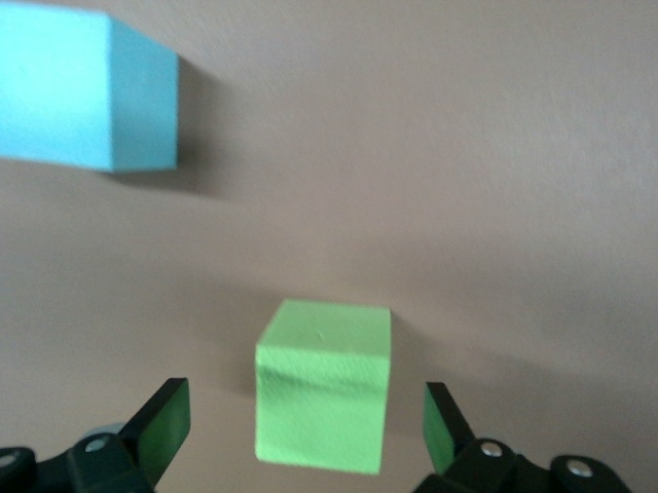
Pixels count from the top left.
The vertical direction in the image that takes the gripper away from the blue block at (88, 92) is down.
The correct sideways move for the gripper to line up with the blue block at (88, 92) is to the left.
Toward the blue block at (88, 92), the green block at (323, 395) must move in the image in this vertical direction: up.
